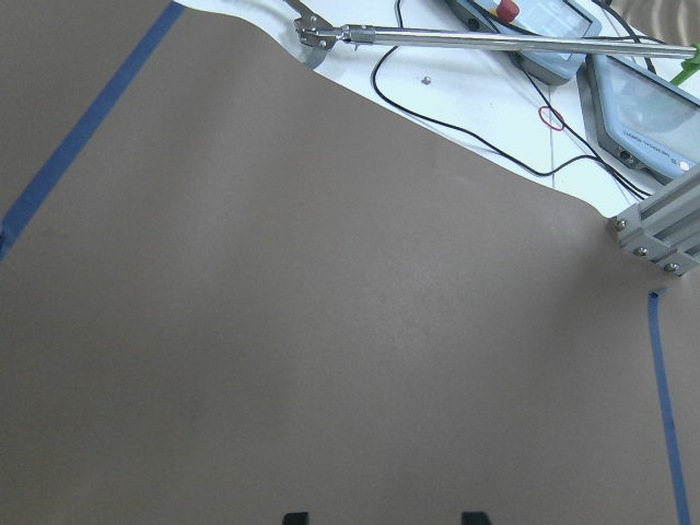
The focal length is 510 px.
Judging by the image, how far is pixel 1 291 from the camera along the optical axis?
21.4 centimetres

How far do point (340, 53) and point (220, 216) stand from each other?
0.355m

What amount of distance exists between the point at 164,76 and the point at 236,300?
15.0cm

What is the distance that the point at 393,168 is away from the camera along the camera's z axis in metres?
0.345

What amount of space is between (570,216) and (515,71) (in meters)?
0.370

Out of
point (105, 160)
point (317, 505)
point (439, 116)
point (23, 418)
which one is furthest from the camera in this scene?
point (439, 116)

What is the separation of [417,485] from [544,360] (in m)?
0.124

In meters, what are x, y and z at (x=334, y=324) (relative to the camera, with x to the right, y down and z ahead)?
(-0.009, 0.031, 0.270)

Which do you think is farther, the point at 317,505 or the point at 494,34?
the point at 494,34

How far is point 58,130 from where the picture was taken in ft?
0.851

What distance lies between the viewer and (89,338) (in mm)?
219

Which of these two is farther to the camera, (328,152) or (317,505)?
(328,152)

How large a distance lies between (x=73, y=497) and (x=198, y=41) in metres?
0.271

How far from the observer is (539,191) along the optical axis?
400 millimetres

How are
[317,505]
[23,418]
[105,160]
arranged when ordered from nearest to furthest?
[23,418]
[317,505]
[105,160]

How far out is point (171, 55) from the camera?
0.314 m

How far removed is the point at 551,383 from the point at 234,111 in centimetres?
25.7

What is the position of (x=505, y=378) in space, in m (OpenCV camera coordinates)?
(0.091, 0.067, 0.299)

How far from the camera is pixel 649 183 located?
0.683 m

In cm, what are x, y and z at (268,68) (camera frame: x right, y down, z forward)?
(-5.5, -13.3, 34.4)

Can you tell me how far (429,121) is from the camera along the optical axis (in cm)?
56.3

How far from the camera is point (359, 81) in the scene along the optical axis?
54.6cm

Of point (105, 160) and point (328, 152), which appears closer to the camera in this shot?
point (105, 160)
